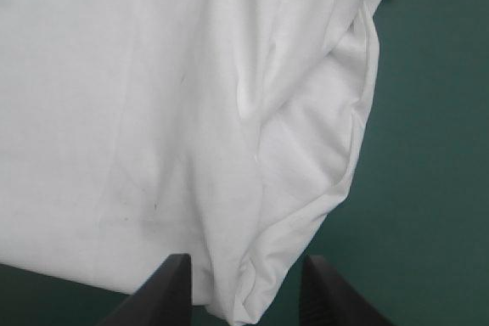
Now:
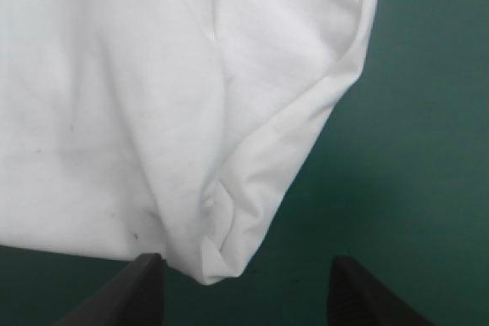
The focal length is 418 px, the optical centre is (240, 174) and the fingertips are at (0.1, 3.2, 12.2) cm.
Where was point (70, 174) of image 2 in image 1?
[148, 238]
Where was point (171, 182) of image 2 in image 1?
[223, 251]
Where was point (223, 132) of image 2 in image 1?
[258, 222]
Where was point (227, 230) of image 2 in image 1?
[249, 290]
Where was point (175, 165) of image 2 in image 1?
[227, 239]
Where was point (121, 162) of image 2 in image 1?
[187, 233]
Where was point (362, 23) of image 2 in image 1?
[350, 165]
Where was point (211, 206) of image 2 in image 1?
[244, 270]
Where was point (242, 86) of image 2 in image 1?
[270, 192]
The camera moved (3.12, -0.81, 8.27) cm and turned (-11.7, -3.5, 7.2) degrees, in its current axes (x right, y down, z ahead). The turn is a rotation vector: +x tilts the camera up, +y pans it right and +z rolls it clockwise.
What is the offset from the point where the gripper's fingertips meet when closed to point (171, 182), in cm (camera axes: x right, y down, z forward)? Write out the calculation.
Same point in image 1: (223, 251)
Lens distortion: small
Corrected for the turn = (223, 251) rotated by (11.7, 3.5, -7.2) degrees = (253, 165)
Disparity in x = 253 - 171 = 82 px
Pixels from centre = 253 - 240 = 13 px
Depth = (focal length × move right - pixels from centre × move ahead) / disparity = (418 × 3.12 - 13 × 8.27) / 82 = (1304.16 - 107.51) / 82 = 1196.65 / 82 = 14.6 cm
Right of the camera = (x - centre x) × depth / focal length = (171 - 240) × 14.6 / 418 = -2.4 cm
Down from the camera = (y - centre y) × depth / focal length = (182 - 174) × 14.6 / 418 = 0.3 cm
From the fingertips = (right, down, depth) - fingertips = (-2.4, 0.3, 14.6) - (0.1, 3.2, 12.2) = (-2.5, -2.9, 2.4) cm
Between the fingers? no
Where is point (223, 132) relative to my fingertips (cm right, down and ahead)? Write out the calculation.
Same point in image 1: (258, 222)
Lens distortion: small
Corrected for the turn = (258, 222) rotated by (11.7, 3.5, -7.2) degrees = (284, 132)
Disparity in x = 284 - 223 = 61 px
Pixels from centre = 284 - 240 = 44 px
Depth = (focal length × move right - pixels from centre × move ahead) / disparity = (418 × 3.12 - 44 × 8.27) / 61 = (1304.16 - 363.88) / 61 = 940.28 / 61 = 15.4 cm
Right of the camera = (x - centre x) × depth / focal length = (223 - 240) × 15.4 / 418 = -0.6 cm
Down from the camera = (y - centre y) × depth / focal length = (132 - 174) × 15.4 / 418 = -1.5 cm
From the fingertips = (right, down, depth) - fingertips = (-0.6, -1.5, 15.4) - (0.1, 3.2, 12.2) = (-0.7, -4.7, 3.2) cm
Between the fingers? no
